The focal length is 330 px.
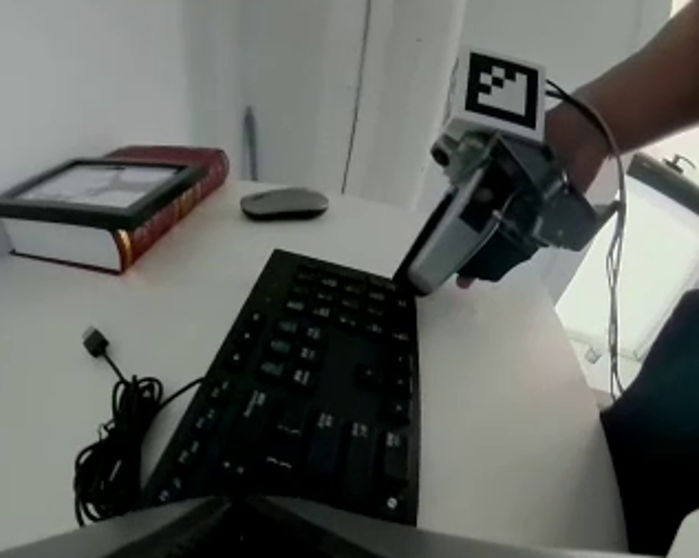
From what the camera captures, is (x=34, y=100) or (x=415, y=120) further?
(x=415, y=120)

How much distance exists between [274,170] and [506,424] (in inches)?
35.67

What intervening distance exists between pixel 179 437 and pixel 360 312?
155 mm

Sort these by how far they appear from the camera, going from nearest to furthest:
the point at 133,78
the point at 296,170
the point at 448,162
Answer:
the point at 448,162, the point at 133,78, the point at 296,170

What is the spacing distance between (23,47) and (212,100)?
494 millimetres

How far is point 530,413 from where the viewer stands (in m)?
0.234

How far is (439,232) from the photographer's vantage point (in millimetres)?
252

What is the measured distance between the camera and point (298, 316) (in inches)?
9.07

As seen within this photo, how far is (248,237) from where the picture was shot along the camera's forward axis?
34.5cm

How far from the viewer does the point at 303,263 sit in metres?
0.283

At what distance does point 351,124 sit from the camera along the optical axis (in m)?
0.731

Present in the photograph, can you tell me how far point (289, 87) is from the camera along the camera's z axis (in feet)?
2.679

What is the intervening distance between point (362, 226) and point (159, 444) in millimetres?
326

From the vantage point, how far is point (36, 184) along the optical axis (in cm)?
26.0

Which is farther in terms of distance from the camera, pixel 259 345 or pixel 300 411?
pixel 259 345

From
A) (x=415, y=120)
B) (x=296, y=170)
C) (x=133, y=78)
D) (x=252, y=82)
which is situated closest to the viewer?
(x=133, y=78)

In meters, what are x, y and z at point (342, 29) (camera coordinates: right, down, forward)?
(0.019, -0.496, 0.623)

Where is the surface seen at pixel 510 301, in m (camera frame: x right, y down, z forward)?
(0.161, 0.019, 0.345)

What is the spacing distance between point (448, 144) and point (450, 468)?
23.7 cm

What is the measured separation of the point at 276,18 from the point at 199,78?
280 mm

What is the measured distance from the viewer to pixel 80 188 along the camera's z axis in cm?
26.2

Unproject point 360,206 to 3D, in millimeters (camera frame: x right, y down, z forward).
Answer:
(16, -96, 459)

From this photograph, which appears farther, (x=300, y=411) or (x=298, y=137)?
(x=298, y=137)
